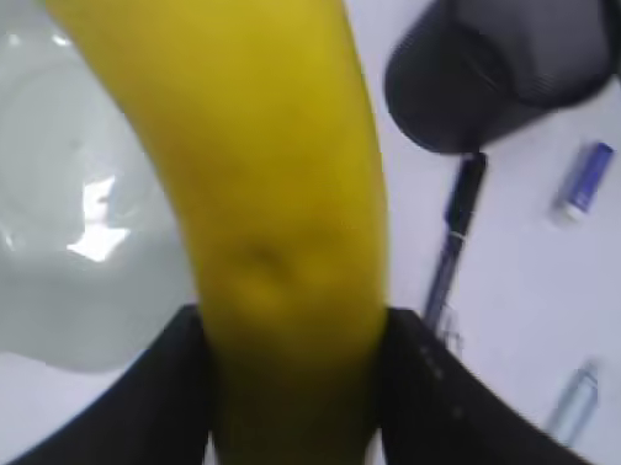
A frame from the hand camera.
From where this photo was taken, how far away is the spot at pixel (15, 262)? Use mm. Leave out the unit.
301

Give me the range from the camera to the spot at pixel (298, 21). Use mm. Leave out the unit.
76

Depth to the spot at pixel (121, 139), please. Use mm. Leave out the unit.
320

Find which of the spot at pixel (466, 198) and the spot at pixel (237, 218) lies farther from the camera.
spot at pixel (466, 198)

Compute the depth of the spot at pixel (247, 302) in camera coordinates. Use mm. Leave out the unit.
93

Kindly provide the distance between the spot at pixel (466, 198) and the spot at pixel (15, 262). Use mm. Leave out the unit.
241

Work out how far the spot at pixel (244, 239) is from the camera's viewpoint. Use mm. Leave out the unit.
87

